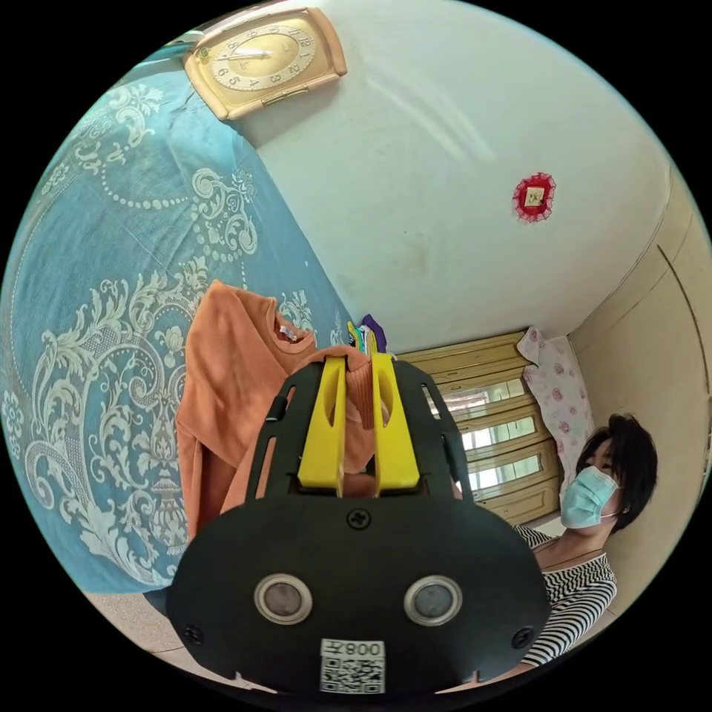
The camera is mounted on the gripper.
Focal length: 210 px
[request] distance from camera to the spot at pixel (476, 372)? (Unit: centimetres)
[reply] Approximately 210.4 cm
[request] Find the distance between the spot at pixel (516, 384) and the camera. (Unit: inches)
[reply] Approximately 76.3 in
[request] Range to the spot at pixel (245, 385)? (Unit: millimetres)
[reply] Approximately 390 mm
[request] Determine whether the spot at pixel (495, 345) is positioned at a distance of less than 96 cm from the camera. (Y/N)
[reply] N
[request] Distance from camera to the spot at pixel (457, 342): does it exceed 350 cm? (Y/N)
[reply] N
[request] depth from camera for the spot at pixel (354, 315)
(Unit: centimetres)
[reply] Approximately 163.9 cm
